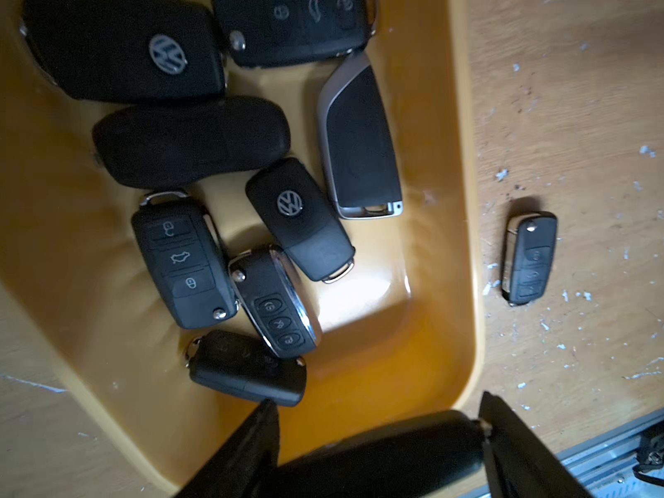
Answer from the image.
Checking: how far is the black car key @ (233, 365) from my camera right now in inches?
Approximately 6.3 inches

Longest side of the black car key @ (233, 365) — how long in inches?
Approximately 2.7 inches

